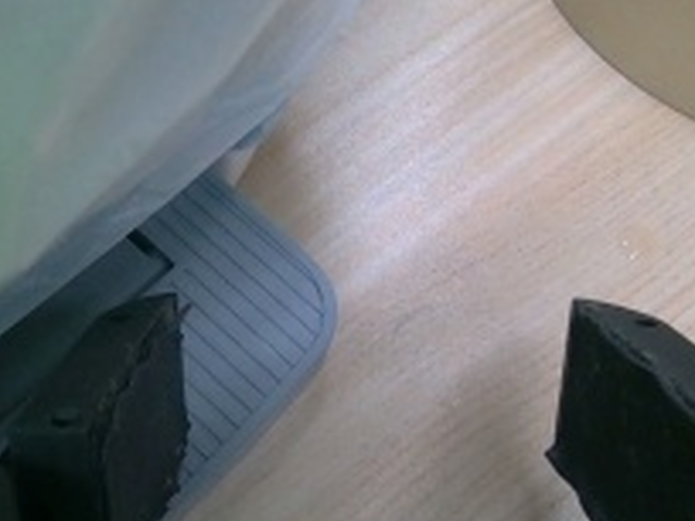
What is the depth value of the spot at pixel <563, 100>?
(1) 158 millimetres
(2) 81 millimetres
1
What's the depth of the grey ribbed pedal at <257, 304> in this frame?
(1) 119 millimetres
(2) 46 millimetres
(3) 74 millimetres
1
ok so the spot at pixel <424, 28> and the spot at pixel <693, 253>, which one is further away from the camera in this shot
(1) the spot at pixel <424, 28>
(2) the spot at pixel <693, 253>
1
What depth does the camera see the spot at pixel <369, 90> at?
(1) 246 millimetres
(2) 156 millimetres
2
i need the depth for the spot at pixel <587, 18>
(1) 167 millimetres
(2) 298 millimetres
1
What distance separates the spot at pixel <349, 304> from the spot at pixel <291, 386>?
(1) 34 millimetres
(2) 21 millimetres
2
